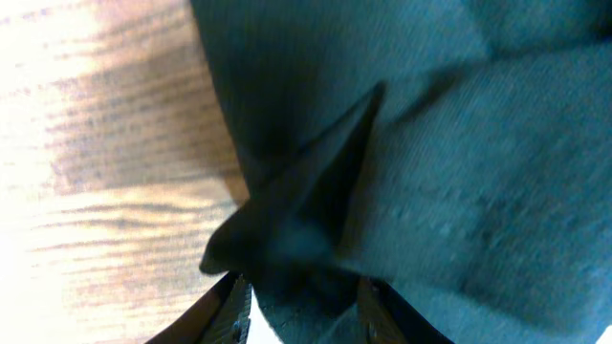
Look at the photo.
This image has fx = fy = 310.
(1) You're trying to reach the garment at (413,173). Move left or right?
Solution: right
(2) From what the wrist cam shows, up or down to be dead-on the garment?
Solution: up
(3) Project the fingertip-to-garment vector onto the approach axis: how long is it? Give it in millimeters.
Solution: 26 millimetres
